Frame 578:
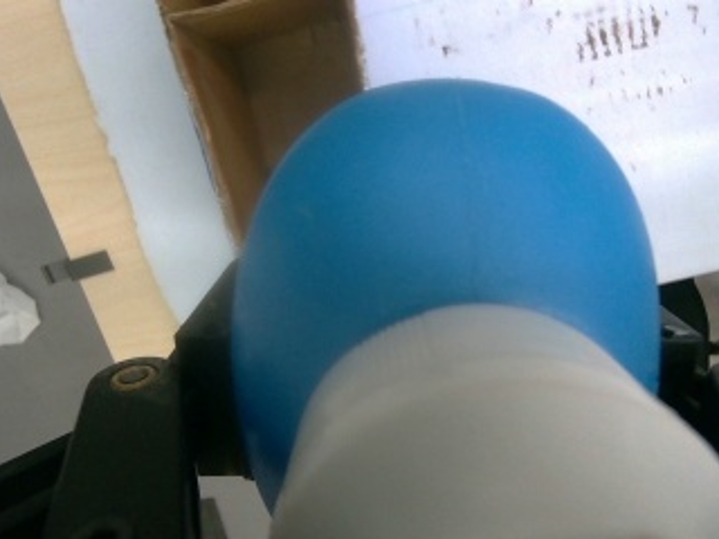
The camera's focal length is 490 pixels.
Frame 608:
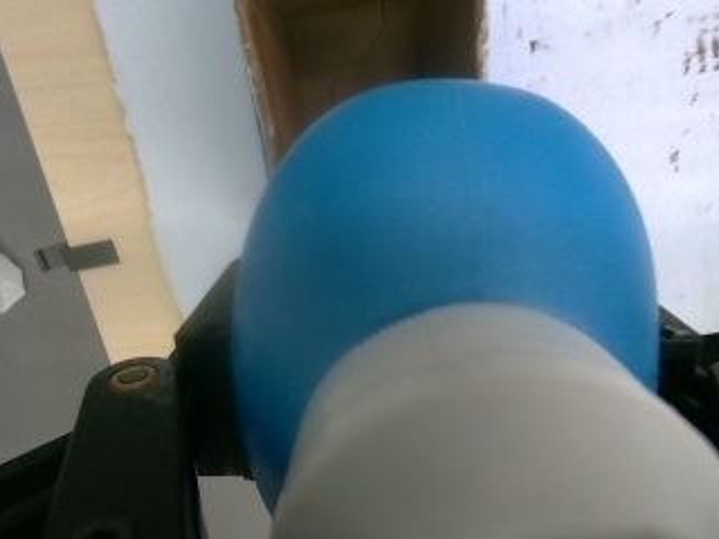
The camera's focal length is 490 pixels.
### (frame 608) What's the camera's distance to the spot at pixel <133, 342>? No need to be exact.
44 centimeters

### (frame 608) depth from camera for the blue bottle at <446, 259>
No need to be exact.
8 centimeters

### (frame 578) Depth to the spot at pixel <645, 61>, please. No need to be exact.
42 centimeters

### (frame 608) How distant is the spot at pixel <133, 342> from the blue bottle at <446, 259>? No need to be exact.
43 centimeters

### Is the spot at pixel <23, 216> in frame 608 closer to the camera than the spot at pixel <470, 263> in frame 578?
no

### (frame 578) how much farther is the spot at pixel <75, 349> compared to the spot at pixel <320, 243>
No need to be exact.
111 centimeters

